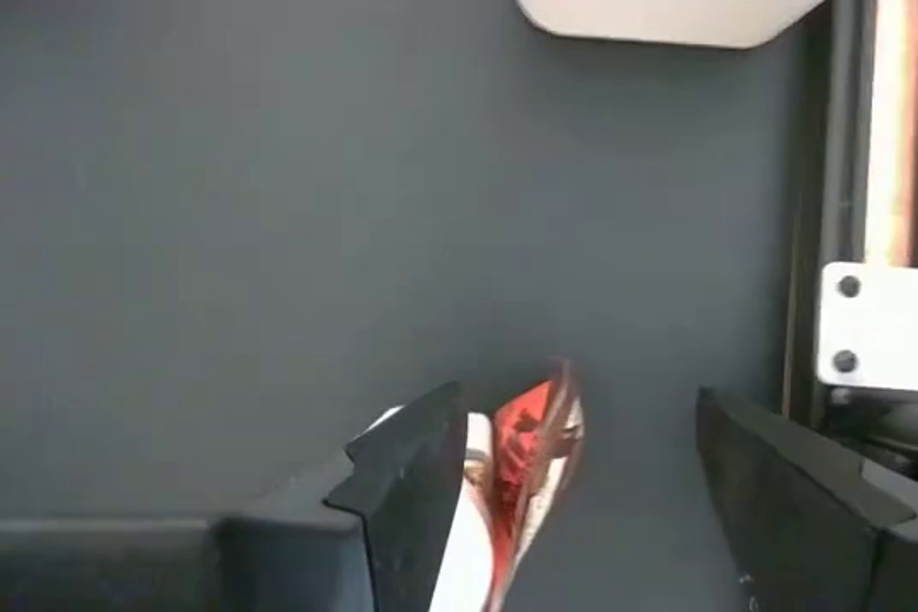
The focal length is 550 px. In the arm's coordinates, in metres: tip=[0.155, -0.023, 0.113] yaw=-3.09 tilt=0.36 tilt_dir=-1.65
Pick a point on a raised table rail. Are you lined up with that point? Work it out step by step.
Raised table rail: pixel (872, 187)
Where the gripper would land: (544, 351)
Offset right in the image ≈ 0.141 m
Offset up in the image ≈ 0.072 m
Image right, in the arm's axes = (cos(yaw), sin(yaw)) = (cos(-3.09), sin(-3.09)) = (-0.999, -0.052)
Image up, in the arm's axes = (-sin(yaw), cos(yaw)) = (0.052, -0.999)
Move = offset right × image right + offset up × image up = 0.141 × (-0.999, -0.052) + 0.072 × (0.052, -0.999) = (-0.137, -0.079) m
New position = tip + move = (0.155, -0.023) + (-0.137, -0.079) = (0.018, -0.102) m
Distance to move = √((-0.137)² + (-0.079)²) = 0.158 m
Lined up (within 0.02 m)? 0.158 ≥ 0.02, so no
